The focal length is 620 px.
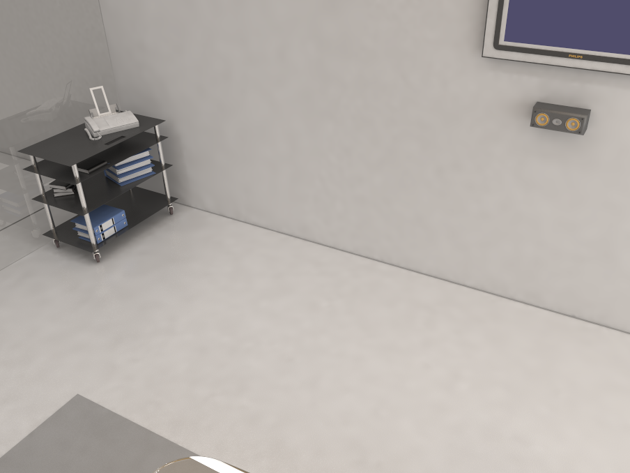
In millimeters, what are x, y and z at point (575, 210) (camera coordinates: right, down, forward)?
(1604, -161, 3775)

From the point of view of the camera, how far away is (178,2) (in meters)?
4.59

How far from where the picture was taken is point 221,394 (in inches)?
143

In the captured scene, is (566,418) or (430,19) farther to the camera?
(430,19)

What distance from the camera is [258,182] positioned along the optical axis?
5.03 meters

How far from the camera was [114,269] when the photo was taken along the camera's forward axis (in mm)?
4768

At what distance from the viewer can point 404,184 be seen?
432cm

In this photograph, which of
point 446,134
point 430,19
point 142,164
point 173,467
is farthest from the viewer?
point 142,164

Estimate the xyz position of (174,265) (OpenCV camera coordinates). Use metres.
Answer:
(-1.08, 0.22, 4.79)

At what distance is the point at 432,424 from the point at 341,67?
2.34 m

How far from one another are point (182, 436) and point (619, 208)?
9.29 feet

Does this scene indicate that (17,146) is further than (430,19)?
Yes

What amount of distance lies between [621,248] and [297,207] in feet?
7.73

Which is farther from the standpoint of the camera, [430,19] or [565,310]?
[565,310]

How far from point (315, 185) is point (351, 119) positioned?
0.66m

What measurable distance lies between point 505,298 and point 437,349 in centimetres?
76

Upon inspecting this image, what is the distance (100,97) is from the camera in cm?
522

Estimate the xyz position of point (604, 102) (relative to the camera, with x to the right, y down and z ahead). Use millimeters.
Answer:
(1607, -741, 3404)

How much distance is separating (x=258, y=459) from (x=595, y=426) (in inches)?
71.9

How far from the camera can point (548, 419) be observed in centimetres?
339

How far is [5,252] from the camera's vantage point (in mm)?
4799

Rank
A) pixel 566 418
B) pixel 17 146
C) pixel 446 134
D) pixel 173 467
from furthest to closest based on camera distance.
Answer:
pixel 17 146 → pixel 446 134 → pixel 566 418 → pixel 173 467

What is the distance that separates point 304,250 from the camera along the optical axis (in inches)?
194
